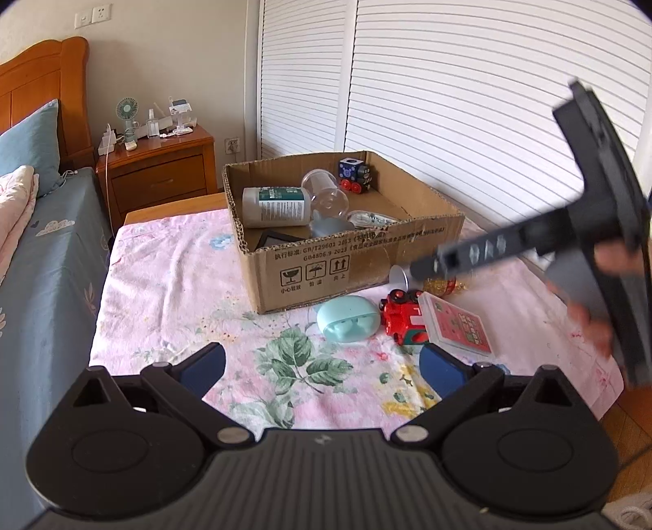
* **closer to viewer the red toy train vs the blue toy block:** The red toy train.
* **the mint earbud case vs the wooden nightstand closest:** The mint earbud case.
* **the mint earbud case_width:** 59 millimetres.
* **the cardboard box located at [326, 265] camera depth:** 287 millimetres.
* **camera-to-red card box located at [461, 328] distance:** 254 millimetres.
* **distance from camera to the white bottle:** 355 millimetres.
